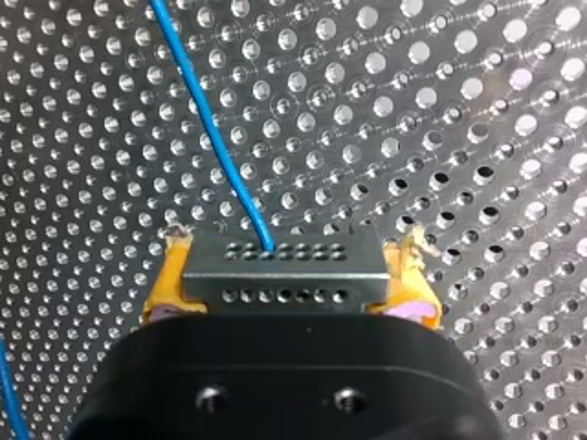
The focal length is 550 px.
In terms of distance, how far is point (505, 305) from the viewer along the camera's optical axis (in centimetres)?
27.8

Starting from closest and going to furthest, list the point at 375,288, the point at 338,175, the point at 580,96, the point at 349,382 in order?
the point at 349,382 → the point at 375,288 → the point at 580,96 → the point at 338,175

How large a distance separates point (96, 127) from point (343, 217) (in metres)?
0.158

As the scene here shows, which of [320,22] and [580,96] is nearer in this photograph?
[580,96]

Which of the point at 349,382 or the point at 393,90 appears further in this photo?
the point at 393,90

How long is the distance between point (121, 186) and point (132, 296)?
0.080 metres

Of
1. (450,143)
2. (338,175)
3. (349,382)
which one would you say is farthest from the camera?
(338,175)

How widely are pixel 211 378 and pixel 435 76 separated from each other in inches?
8.16

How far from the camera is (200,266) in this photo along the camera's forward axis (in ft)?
0.384

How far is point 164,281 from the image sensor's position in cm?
12.2

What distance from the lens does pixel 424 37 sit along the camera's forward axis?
246 millimetres

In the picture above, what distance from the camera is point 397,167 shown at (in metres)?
0.272

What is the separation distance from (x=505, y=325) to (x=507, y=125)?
0.103m

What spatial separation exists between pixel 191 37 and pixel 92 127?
9.0 cm

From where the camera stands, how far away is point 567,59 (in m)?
0.230

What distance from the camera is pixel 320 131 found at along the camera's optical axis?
0.916 ft

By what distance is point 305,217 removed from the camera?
0.301 metres

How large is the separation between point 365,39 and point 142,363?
8.28 inches

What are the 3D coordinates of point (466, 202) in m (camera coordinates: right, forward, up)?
(0.083, 0.267, 0.008)

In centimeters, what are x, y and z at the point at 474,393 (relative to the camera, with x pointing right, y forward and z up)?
(2.6, 8.0, -2.5)

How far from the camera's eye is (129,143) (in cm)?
32.4

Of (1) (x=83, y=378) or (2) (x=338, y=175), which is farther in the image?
(1) (x=83, y=378)

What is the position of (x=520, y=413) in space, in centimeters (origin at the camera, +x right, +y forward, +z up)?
(12.2, 29.8, -10.4)
